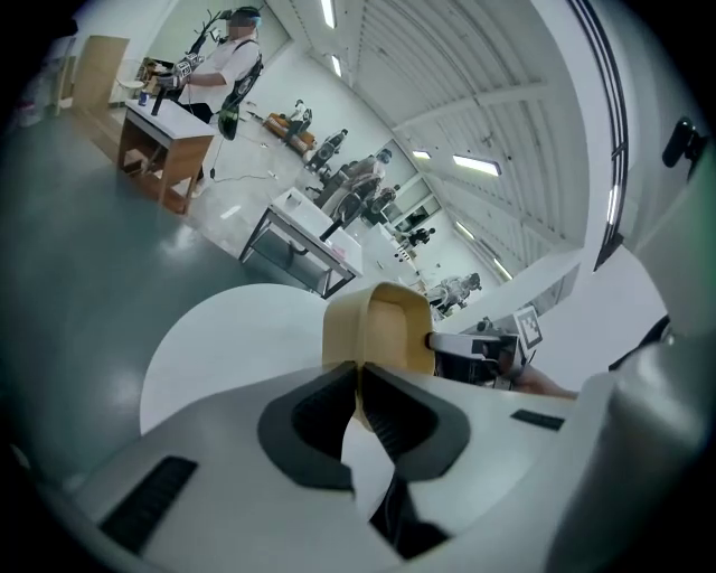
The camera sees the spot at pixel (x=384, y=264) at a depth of 3.99 m.
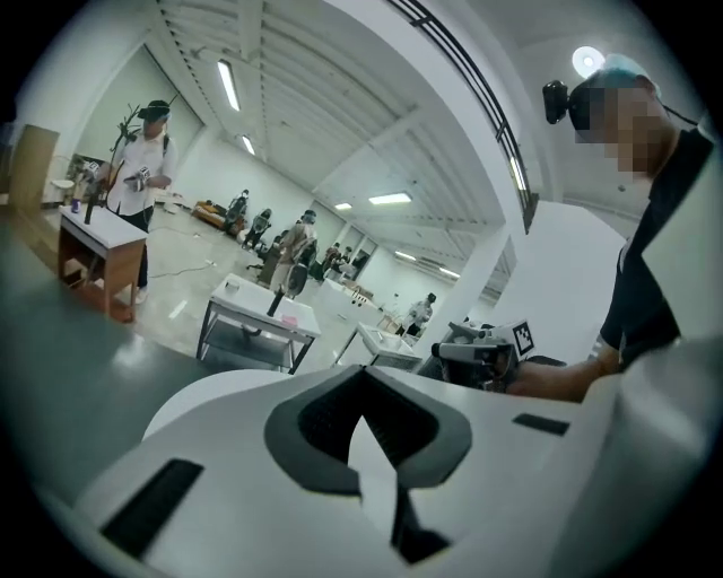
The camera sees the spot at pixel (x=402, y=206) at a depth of 3.33 m.
